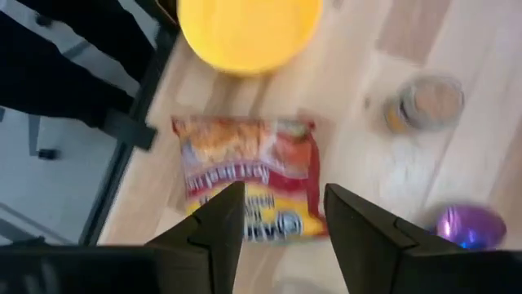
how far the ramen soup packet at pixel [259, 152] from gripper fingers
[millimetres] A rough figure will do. 97
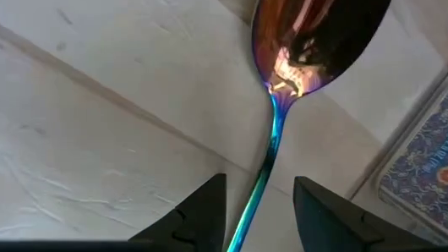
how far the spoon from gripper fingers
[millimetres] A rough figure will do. 63
